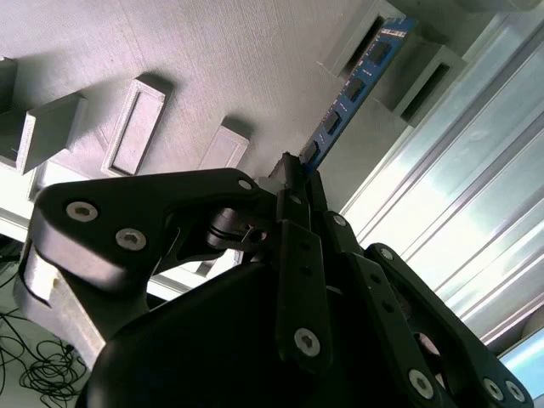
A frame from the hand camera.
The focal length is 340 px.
Prompt: The fixture plate at x=254, y=69 and pixel x=135, y=189: which one is nearer to the camera?
Response: Pixel x=135, y=189 is closer to the camera.

Prompt: depth from camera for pixel x=49, y=262
Measure in inches.
Response: It's 2.8 inches away.

Prompt: Are the camera and pixel x=410, y=254 separated by more than 5 inches? Reply YES or NO.
Response: YES

Prompt: How much more distant than pixel x=93, y=303 is pixel x=347, y=46? Measure in inches.
Response: Looks like 3.0 inches.

Prompt: the camera and pixel x=355, y=128 less than 15 inches apart? Reply YES or NO.
Response: YES

Prompt: How far does pixel x=144, y=89 lie from the point of view of this shot? Measure in inches.
Response: About 6.4 inches from the camera.

Prompt: Please determine how far apart the fixture plate at x=254, y=69 and pixel x=93, y=303 are. Measure in inches.
Response: I get 5.4 inches.

